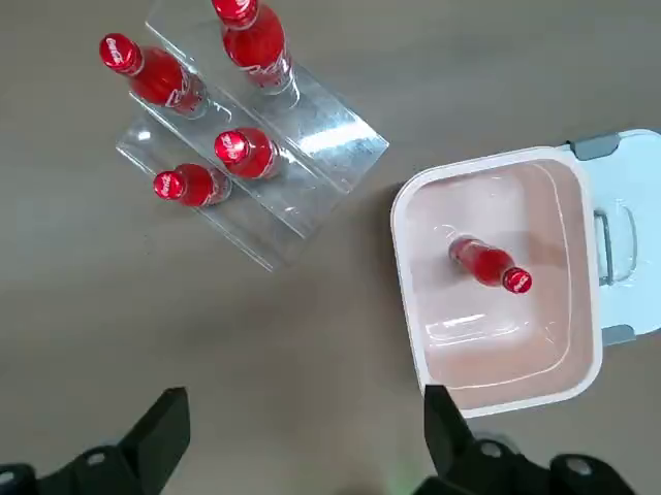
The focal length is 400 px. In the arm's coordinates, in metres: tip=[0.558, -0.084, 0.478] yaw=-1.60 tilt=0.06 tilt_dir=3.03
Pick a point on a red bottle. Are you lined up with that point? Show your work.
Red bottle: pixel (253, 33)
Spot straight below the gripper: (328, 232)
Gap right in the picture ≈ -0.050 m
Gap up in the picture ≈ 0.189 m
Picture right, in the arm's axes = (cos(yaw), sin(yaw)) = (cos(-1.60), sin(-1.60)) = (-0.029, -1.000)
Picture up, in the arm's axes = (-sin(yaw), cos(yaw)) = (1.000, -0.029)
Move = gap right * picture right + gap up * picture up = -0.050 * (-0.029, -1.000) + 0.189 * (1.000, -0.029) = (0.190, 0.045) m
Goal = tip + move = (0.558, -0.084) + (0.190, 0.045) = (0.748, -0.039) m
Distance to move = sqrt(0.190^2 + 0.045^2) = 0.195 m
Lined up (within 0.02 m)? 0.195 >= 0.02, so no
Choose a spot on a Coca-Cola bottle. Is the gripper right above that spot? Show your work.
Coca-Cola bottle: pixel (249, 155)
Spot straight below the gripper: (328, 232)
Gap right in the picture ≈ -0.062 m
Gap up in the picture ≈ 0.101 m
Picture right, in the arm's axes = (cos(yaw), sin(yaw)) = (cos(-1.60), sin(-1.60)) = (-0.029, -1.000)
Picture up, in the arm's axes = (-sin(yaw), cos(yaw)) = (1.000, -0.029)
Move = gap right * picture right + gap up * picture up = -0.062 * (-0.029, -1.000) + 0.101 * (1.000, -0.029) = (0.103, 0.059) m
Goal = tip + move = (0.558, -0.084) + (0.103, 0.059) = (0.661, -0.025) m
Distance to move = sqrt(0.103^2 + 0.059^2) = 0.119 m
Lined up (within 0.02 m)? 0.119 >= 0.02, so no
